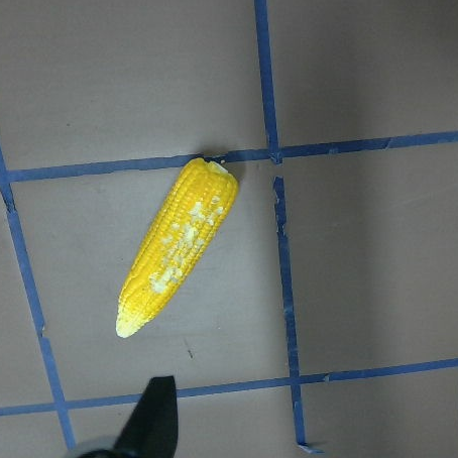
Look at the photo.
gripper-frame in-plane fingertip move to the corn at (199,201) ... 79 millimeters left, then 46 millimeters up.
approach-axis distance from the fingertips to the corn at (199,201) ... 223 millimeters.
